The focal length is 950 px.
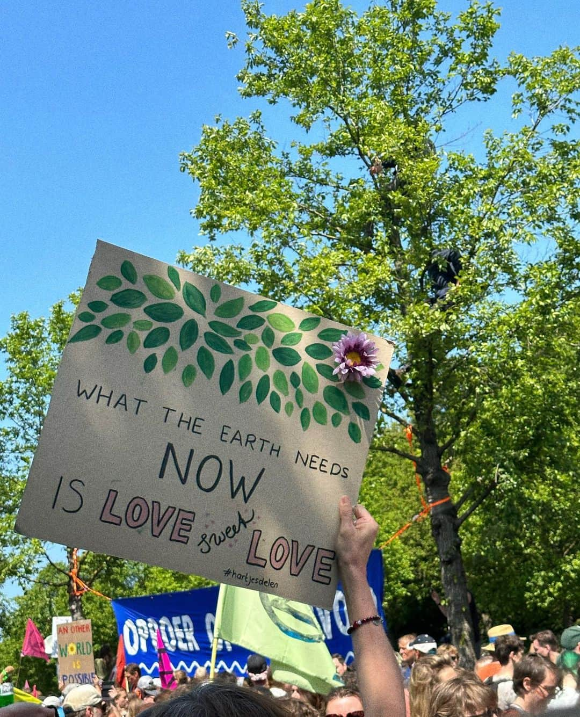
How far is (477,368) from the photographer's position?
15656 mm

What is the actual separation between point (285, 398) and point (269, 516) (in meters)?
0.44

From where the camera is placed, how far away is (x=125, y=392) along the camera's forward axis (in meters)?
3.17

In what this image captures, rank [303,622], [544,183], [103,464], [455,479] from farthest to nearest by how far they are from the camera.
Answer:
[455,479] > [544,183] > [303,622] > [103,464]

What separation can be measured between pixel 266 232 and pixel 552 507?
22.5ft

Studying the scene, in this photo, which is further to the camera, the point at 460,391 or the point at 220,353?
the point at 460,391

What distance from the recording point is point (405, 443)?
3722 centimetres

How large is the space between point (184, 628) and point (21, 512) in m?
9.53

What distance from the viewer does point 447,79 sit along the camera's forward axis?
18.1m

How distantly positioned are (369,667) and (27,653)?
76.7 ft

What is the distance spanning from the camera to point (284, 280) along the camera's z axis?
54.0 feet

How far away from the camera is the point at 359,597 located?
2576 mm

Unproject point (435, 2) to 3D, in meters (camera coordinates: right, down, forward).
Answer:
(2.75, -6.75, 18.09)

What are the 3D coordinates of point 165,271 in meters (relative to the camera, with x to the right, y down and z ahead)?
(-0.43, -0.30, 3.34)

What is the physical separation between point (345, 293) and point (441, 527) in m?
4.55

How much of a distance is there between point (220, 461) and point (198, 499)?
0.15m

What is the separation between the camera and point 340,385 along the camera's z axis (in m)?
3.46

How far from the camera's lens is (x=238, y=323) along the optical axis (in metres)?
3.45

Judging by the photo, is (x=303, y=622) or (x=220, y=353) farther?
(x=303, y=622)

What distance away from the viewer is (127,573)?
1260 inches

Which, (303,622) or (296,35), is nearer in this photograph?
(303,622)

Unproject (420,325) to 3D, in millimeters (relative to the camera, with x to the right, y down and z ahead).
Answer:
(2096, -534, 15297)

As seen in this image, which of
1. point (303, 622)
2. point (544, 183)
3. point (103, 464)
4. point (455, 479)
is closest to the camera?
point (103, 464)
